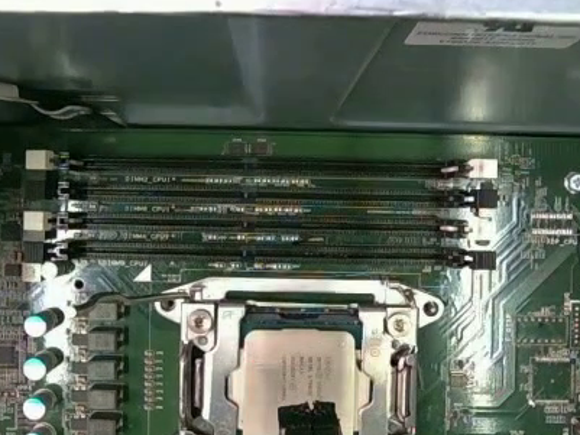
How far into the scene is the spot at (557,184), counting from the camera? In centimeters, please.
About 21 cm.
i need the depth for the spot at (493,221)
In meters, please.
About 0.19 m.
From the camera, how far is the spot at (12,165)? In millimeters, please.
About 203 mm.
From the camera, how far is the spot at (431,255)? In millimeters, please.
About 205 mm.
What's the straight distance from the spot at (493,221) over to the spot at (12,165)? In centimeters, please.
About 17 cm.
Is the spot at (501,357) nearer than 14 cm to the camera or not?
No.
